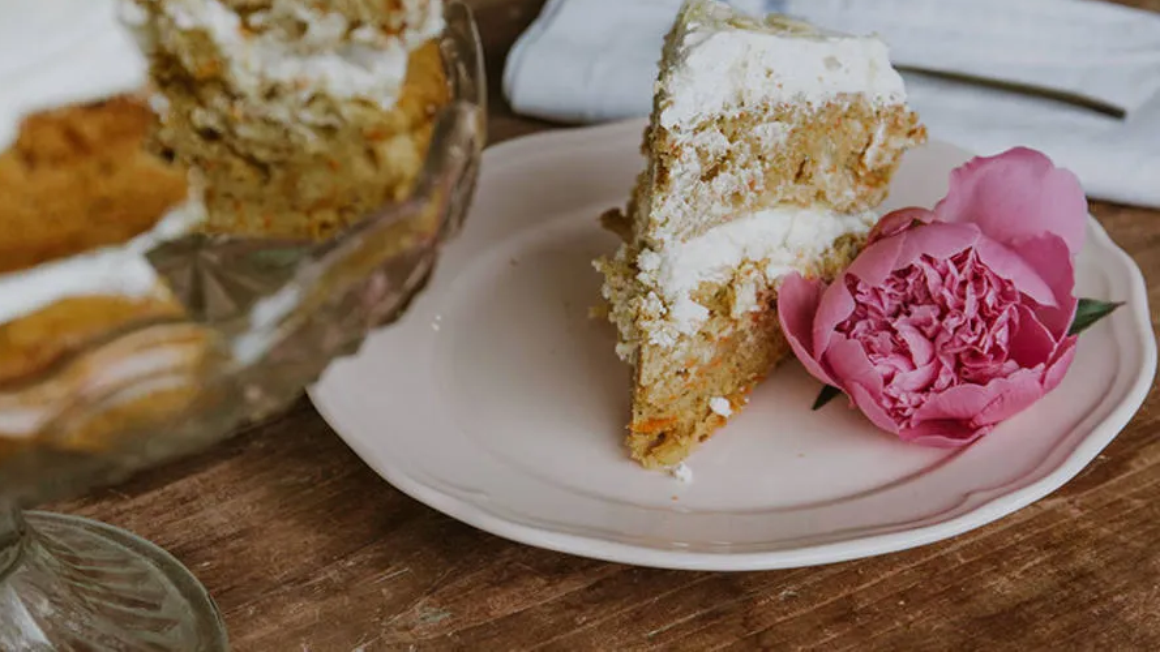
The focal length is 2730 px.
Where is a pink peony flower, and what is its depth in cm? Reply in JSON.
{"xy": [950, 304], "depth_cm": 67.9}
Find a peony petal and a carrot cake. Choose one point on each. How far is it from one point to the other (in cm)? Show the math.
Peony petal: at (1017, 198), depth ≈ 70.2 cm
Carrot cake: at (740, 206), depth ≈ 69.7 cm
Gap in the image plane ≈ 7.2 cm
Depth gap = 70.2 - 69.7 = 0.5 cm
Total distance = sqrt(gap in the image plane^2 + depth gap^2) = sqrt(7.2^2 + 0.5^2) = 7.2 cm
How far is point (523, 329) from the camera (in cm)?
74.1
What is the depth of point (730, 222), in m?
0.698
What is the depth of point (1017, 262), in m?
0.686
